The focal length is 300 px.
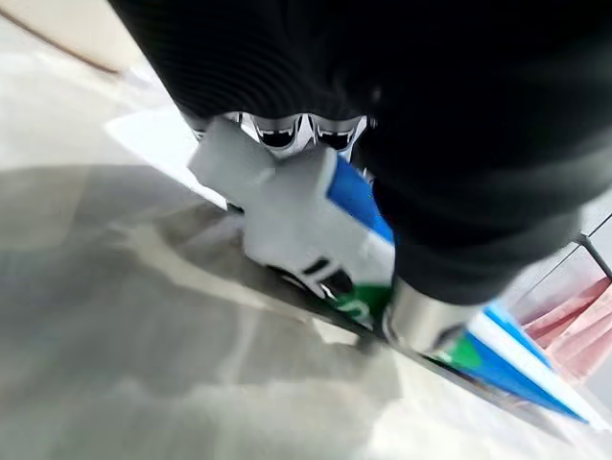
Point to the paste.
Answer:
[326,219]

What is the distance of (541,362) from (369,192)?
0.151 meters

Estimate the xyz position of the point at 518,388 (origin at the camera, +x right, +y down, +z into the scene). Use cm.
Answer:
(11.6, 8.7, 15.7)

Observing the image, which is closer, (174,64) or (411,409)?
(174,64)

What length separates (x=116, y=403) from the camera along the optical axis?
63 mm

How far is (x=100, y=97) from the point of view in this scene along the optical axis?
0.573ft

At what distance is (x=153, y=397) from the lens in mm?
68

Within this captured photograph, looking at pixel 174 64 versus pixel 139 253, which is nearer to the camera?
pixel 174 64

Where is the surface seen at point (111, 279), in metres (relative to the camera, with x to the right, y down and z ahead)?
(-0.053, 0.014, 0.083)

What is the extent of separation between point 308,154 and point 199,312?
0.218 feet

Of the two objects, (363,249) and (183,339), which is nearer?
(183,339)

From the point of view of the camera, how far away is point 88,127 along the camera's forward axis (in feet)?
0.494

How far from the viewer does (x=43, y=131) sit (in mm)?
113

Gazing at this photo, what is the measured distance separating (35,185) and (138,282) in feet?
0.138

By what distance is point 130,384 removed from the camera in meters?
0.067

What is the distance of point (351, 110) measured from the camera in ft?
0.258

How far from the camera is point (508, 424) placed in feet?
0.496
